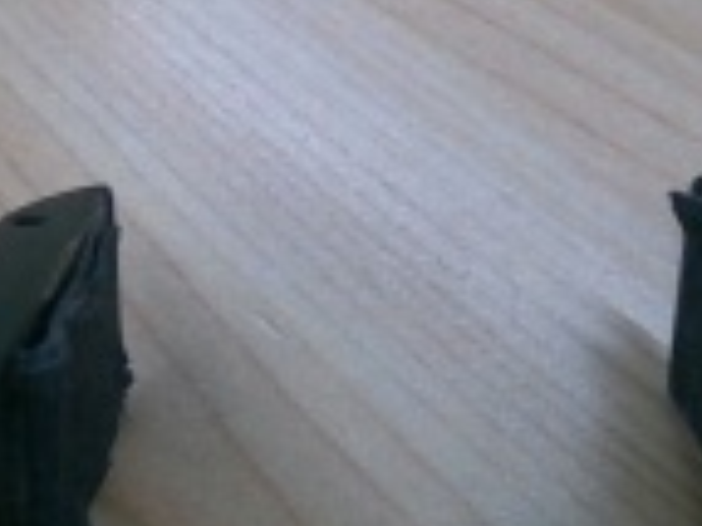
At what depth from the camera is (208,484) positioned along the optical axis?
0.106 meters

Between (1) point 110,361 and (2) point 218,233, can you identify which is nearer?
(1) point 110,361

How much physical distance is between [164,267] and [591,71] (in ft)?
0.186

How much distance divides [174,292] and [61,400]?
4.4 cm

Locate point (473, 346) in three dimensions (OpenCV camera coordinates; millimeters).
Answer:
(13, 9, 113)

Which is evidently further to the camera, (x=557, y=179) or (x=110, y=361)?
(x=557, y=179)

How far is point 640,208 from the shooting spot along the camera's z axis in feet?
0.397

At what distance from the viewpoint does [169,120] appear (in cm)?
12.5

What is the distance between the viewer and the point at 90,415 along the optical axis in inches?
3.20

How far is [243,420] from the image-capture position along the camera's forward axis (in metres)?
0.109

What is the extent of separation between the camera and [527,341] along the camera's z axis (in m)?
0.113

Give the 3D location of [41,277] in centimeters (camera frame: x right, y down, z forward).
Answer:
(-2.2, 0.1, 7.7)

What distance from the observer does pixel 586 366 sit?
4.42 inches

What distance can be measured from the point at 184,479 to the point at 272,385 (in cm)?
1.3

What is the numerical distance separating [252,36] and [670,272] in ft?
0.186

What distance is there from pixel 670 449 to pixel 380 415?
0.029m

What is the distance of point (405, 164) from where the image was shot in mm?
123

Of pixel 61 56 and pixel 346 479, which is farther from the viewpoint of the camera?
pixel 61 56

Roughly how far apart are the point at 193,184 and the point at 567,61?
0.157ft

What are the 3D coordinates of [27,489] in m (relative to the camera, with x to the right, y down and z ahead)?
(-0.021, 0.014, 0.068)

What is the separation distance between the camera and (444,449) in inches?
4.25
